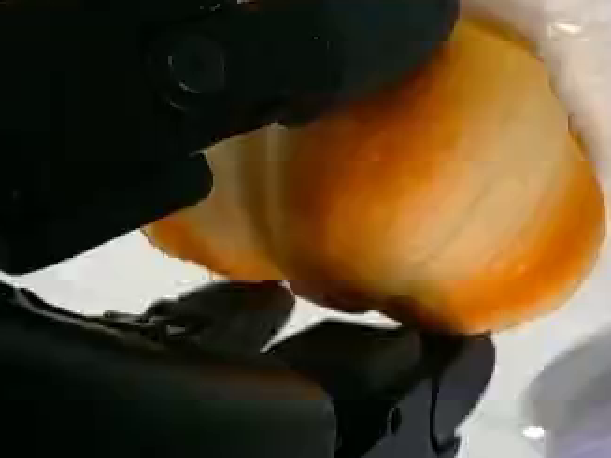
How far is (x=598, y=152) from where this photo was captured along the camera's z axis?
0.15 meters

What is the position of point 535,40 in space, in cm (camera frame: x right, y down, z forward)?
(4.4, -3.6, 13.7)

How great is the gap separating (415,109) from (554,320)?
0.12 m

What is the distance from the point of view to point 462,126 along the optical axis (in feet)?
0.36

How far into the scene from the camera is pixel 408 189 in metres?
0.11

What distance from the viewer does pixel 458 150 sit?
11.0 centimetres

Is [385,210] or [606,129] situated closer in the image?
[385,210]

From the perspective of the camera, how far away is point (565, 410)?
25.6cm

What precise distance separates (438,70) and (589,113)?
0.05 metres

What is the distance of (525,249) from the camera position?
4.68 inches

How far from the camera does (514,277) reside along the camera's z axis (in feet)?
0.39

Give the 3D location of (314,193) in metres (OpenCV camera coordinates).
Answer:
(0.002, -0.006, 0.115)

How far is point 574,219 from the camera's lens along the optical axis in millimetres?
130

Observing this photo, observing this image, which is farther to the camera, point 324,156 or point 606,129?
point 606,129
